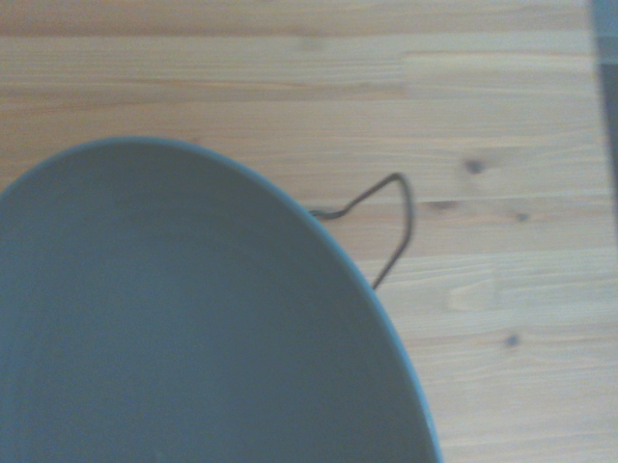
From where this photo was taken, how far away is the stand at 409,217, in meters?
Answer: Close to 0.482 m.
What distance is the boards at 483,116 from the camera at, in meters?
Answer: Close to 0.519 m.
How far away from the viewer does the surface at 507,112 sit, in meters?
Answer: I'd estimate 0.524 m.
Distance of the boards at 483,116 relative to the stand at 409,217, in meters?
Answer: I'd say 0.121 m.
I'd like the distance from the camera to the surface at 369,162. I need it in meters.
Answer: It's 0.490 m away.
